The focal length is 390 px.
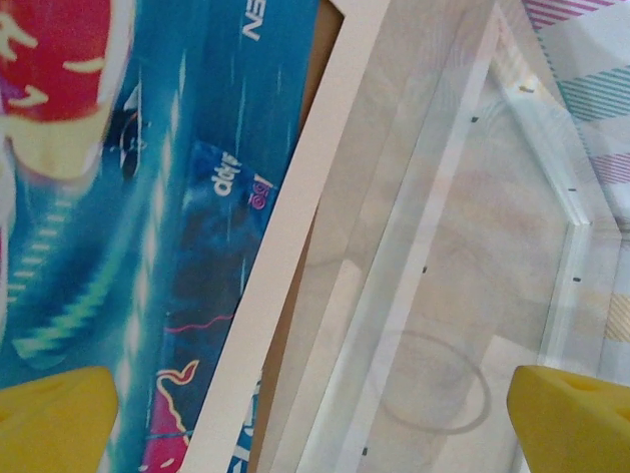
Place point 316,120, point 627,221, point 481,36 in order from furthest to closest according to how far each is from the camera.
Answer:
point 627,221, point 481,36, point 316,120

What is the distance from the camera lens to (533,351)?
0.461 meters

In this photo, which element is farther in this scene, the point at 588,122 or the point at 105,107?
the point at 588,122

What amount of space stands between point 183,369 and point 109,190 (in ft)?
0.266

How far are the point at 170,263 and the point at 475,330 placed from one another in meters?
0.293

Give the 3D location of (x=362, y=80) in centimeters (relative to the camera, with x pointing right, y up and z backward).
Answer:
(2.8, 9.4, -23.9)

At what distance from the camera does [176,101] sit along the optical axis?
161 millimetres

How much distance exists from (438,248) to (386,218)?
2.69 inches

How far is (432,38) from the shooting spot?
0.937 ft

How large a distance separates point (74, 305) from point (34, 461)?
0.084m

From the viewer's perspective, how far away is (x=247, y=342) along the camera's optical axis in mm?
190

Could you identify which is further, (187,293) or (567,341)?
(567,341)

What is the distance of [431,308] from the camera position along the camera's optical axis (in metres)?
0.305

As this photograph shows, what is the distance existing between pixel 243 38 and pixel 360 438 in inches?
8.83

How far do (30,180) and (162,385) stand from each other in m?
0.094

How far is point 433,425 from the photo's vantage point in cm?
31.8

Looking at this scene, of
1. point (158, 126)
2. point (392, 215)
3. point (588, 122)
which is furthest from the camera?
point (588, 122)

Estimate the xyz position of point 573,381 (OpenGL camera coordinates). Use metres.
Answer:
(0.054, -0.030, -0.081)

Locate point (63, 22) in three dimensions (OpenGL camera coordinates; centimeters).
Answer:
(-8.7, 7.4, -13.3)

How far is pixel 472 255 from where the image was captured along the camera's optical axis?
34.4cm

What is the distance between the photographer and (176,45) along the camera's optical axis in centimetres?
16.0

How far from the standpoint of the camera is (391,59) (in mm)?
256

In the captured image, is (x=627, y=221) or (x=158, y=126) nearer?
(x=158, y=126)
